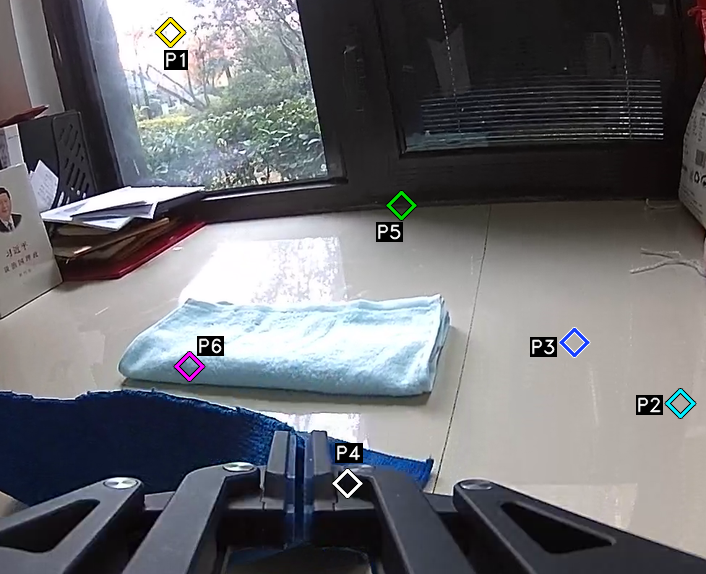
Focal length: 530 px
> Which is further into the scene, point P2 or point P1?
point P1
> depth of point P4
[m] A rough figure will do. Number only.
0.10
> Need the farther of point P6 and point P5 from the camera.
point P5
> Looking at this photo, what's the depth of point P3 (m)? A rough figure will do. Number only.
0.47
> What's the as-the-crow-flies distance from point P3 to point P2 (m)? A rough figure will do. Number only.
0.13
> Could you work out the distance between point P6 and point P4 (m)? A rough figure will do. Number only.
0.42
